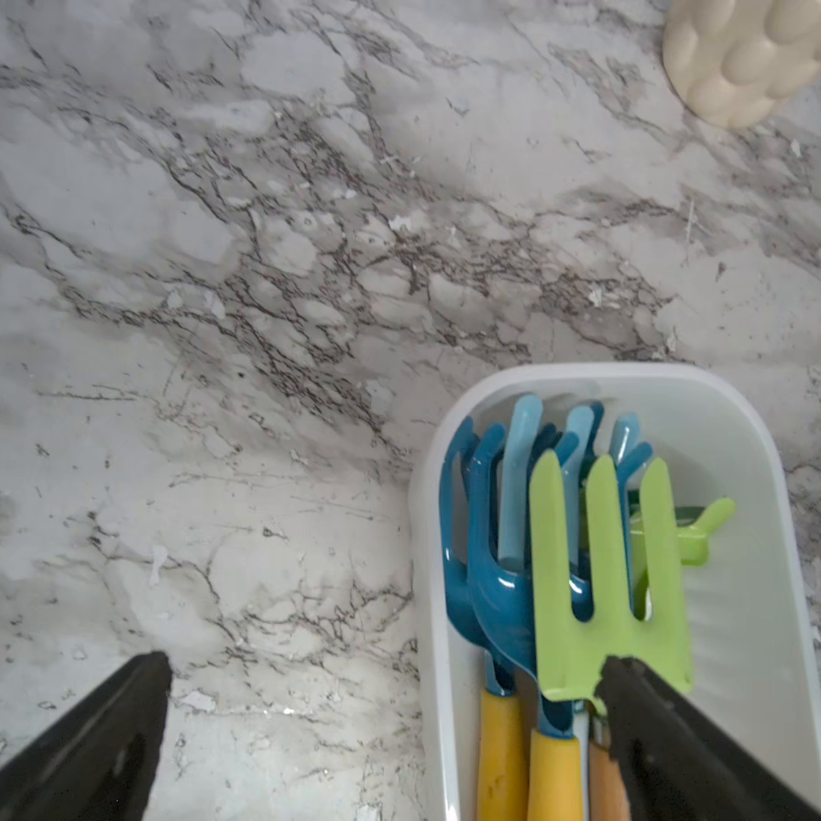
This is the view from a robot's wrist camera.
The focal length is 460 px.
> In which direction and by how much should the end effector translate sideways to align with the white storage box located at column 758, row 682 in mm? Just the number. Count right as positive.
156
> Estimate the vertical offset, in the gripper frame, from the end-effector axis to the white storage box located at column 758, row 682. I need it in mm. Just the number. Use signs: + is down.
90
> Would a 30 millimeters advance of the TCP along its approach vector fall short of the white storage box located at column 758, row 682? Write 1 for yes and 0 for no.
1
